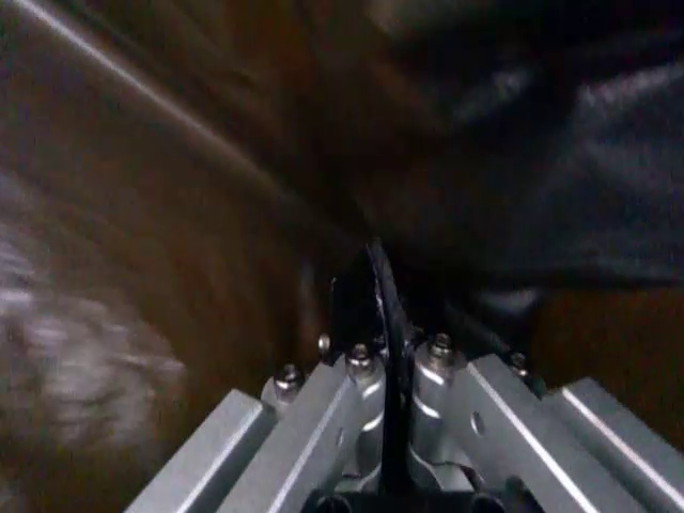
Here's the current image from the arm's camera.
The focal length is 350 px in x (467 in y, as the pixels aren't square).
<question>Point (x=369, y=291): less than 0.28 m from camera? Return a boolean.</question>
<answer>True</answer>
